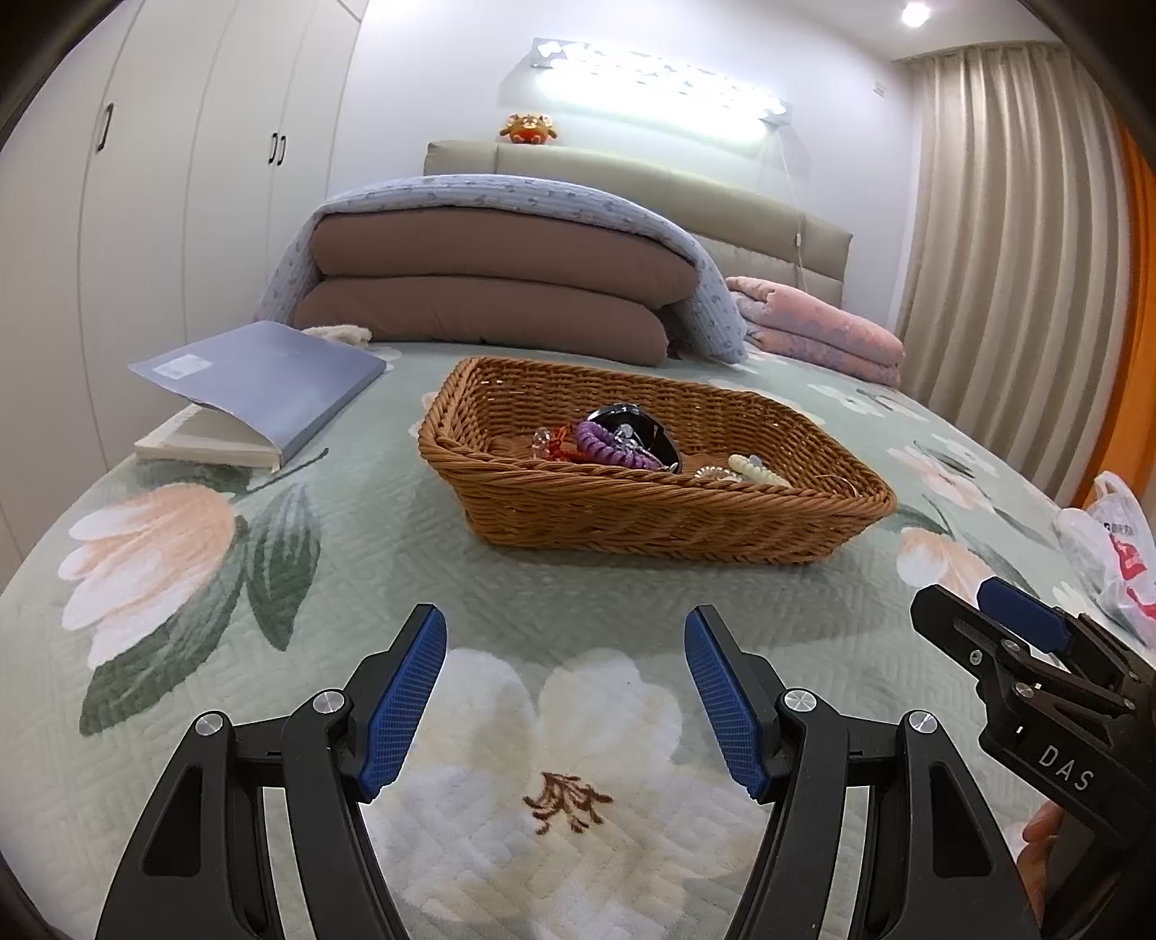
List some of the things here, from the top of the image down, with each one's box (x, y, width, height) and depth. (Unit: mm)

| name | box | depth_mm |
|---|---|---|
| orange plush toy | [500, 114, 58, 31] | 1332 |
| brown folded quilt | [311, 206, 388, 104] | 568 |
| pink folded blanket | [726, 276, 177, 91] | 1143 |
| brown folded quilt | [293, 276, 375, 89] | 624 |
| book | [129, 321, 258, 150] | 295 |
| pink folded blanket | [746, 322, 154, 66] | 1197 |
| brown wicker basket | [418, 357, 478, 206] | 294 |
| purple coil hair tie | [575, 422, 88, 49] | 229 |

